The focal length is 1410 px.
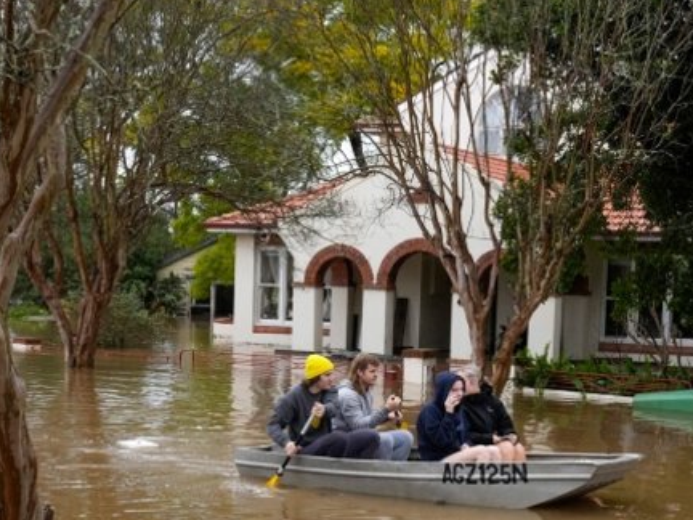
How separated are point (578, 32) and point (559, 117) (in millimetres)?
1233

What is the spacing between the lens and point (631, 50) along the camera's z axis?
65.2 ft

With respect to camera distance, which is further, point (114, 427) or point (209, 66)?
point (209, 66)

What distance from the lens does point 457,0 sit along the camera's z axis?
2108 centimetres

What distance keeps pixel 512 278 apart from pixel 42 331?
2112 centimetres

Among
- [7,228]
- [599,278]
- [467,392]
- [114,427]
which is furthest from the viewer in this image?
[599,278]

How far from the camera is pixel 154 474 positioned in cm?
1434

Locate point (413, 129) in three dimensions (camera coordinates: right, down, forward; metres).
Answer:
(1.02, -1.99, 21.54)

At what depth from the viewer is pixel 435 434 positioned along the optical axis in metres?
12.8

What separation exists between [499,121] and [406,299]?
4781mm

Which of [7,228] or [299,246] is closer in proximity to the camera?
[7,228]

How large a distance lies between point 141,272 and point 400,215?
27050 mm

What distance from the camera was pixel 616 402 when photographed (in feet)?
76.9

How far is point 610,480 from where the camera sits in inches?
478

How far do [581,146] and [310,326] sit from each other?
44.0ft

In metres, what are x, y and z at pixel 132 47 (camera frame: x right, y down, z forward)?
(-3.68, -3.66, 24.49)

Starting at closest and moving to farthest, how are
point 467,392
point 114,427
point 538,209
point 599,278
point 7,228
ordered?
point 7,228 < point 467,392 < point 114,427 < point 538,209 < point 599,278

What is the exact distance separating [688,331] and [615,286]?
13.7 feet

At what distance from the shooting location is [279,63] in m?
33.9

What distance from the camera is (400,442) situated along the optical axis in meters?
13.4

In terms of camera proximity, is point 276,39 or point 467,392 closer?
point 467,392

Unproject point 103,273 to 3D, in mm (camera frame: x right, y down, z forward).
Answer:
(-4633, 260, 27177)

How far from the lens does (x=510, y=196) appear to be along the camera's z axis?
851 inches
